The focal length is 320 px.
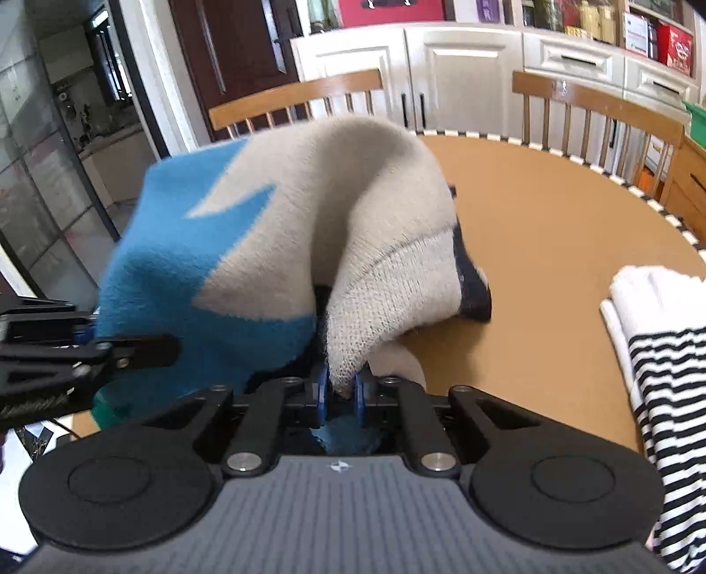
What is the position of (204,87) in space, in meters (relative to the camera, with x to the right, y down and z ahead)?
(-0.894, -1.329, 1.717)

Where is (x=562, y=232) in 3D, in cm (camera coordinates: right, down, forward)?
(27.7, -7.2, 33.9)

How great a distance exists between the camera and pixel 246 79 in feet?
5.447

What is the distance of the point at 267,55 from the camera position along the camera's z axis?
1.527 meters

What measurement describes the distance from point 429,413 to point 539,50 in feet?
4.336

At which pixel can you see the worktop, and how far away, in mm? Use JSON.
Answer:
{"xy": [538, 230], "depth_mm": 348}

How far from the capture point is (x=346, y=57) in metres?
1.035

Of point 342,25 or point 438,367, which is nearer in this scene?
point 438,367

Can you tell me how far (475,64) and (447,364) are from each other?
117.0cm

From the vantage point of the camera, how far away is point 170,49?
1.427 metres

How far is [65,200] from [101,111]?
76.60 inches

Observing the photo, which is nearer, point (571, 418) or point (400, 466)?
point (400, 466)

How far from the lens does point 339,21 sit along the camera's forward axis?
990 mm

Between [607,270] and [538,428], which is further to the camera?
[607,270]

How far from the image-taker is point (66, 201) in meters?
1.321

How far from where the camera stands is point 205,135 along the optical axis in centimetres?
188.6

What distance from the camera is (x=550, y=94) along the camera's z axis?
0.578 meters

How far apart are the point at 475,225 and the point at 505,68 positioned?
38.67 inches
